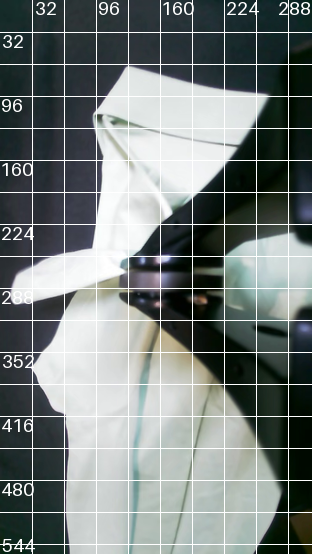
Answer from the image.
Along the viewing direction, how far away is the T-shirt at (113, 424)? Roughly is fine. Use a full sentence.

The distance between the camera and the T-shirt at (113, 424) comes out to 0.20 m.

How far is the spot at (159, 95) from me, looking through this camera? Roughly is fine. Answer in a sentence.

The distance between the lens and the spot at (159, 95) is 0.19 m.

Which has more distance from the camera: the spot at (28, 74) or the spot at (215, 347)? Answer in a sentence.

Comparing how far the spot at (215, 347) and the spot at (28, 74) are from the camera, the farther is the spot at (28, 74).

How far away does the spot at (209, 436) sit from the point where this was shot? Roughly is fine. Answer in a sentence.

The distance from the camera to the spot at (209, 436) is 0.22 m.

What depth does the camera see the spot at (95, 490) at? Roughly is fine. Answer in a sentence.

The camera sees the spot at (95, 490) at a depth of 0.21 m.

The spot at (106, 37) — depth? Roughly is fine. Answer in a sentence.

As far as I can tell, the spot at (106, 37) is 0.18 m from the camera.

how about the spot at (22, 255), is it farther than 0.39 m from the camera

No.

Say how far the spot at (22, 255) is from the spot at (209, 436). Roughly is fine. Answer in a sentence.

The 3D distance between the spot at (22, 255) and the spot at (209, 436) comes to 0.23 m.

